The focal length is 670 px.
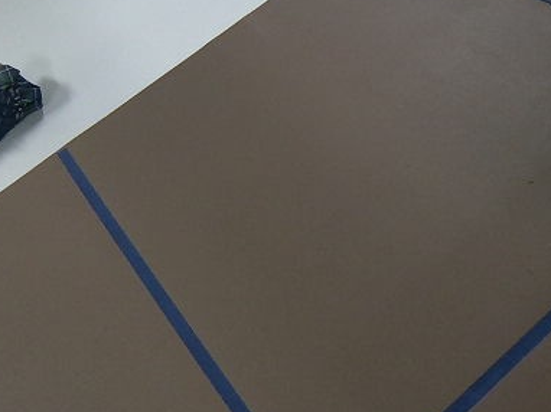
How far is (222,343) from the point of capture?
48.3 centimetres

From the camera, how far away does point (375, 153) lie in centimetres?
52.5

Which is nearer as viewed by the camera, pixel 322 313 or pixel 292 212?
pixel 322 313

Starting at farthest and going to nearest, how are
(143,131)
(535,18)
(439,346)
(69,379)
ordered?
(143,131), (535,18), (69,379), (439,346)

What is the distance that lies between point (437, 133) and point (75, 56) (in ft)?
1.708

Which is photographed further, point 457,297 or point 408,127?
point 408,127

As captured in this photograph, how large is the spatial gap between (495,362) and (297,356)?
5.16 inches

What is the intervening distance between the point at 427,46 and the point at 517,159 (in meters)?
0.138

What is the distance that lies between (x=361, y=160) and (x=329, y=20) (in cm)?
16.2

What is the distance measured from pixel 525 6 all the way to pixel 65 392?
47.6cm

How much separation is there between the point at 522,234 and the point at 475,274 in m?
0.045

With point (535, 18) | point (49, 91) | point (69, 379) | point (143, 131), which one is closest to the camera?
point (69, 379)

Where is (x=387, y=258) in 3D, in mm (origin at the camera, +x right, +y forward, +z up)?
(80, 477, -38)

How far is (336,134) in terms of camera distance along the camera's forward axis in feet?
1.787

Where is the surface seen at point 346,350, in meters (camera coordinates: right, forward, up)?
(0.048, 0.452, -0.097)

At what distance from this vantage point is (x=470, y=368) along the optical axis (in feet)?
1.382

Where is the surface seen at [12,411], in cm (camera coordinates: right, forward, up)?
(-18.6, 50.6, -14.6)

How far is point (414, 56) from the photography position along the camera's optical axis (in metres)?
0.561

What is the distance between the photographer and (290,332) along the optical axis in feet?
1.546

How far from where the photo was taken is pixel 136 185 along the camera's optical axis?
0.579 metres

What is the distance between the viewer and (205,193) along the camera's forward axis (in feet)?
1.817

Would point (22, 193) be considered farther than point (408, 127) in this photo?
Yes

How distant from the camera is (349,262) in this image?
484 millimetres
